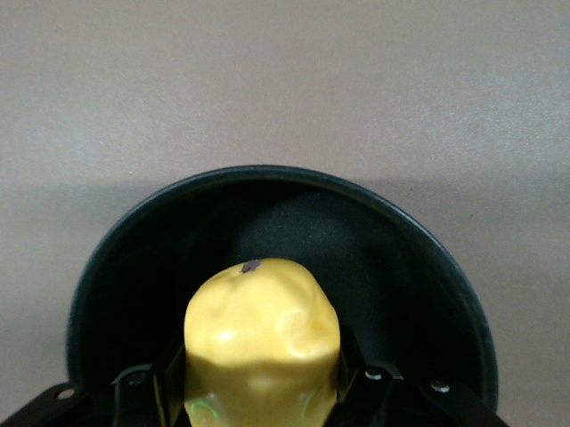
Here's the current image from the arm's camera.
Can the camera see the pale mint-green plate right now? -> Nope.
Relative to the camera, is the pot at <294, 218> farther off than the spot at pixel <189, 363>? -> Yep.
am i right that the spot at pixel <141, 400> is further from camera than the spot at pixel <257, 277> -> Nope.
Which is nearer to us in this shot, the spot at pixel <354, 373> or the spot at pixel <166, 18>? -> The spot at pixel <354, 373>.
